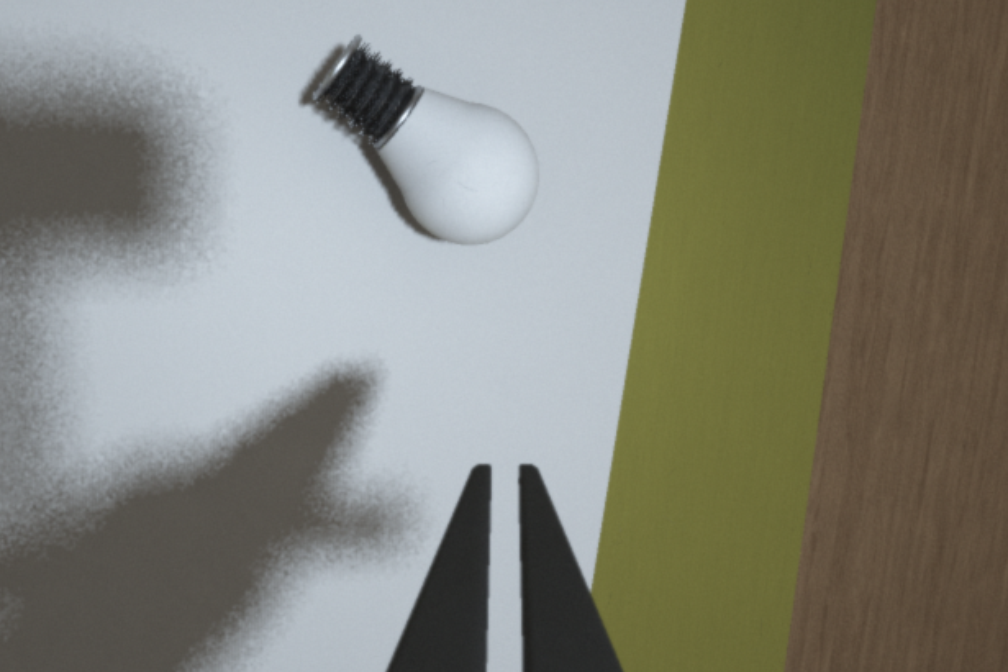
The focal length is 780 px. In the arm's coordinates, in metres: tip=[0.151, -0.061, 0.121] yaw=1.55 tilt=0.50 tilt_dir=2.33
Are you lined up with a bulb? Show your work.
Bulb: pixel (438, 148)
Where the gripper would land: (371, 364)
Offset right in the image ≈ 0.014 m
Offset up in the image ≈ 0.075 m
Image right, in the arm's axes = (cos(yaw), sin(yaw)) = (cos(1.55), sin(1.55)) = (0.021, 1.000)
Image up, in the arm's axes = (-sin(yaw), cos(yaw)) = (-1.000, 0.021)
Move = offset right × image right + offset up × image up = 0.014 × (0.021, 1.000) + 0.075 × (-1.000, 0.021) = (-0.075, 0.016) m
New position = tip + move = (0.151, -0.061) + (-0.075, 0.016) = (0.076, -0.045) m
Distance to move = √((-0.075)² + 0.016²) = 0.077 m
Lined up (within 0.02 m)? 0.077 ≥ 0.02, so no
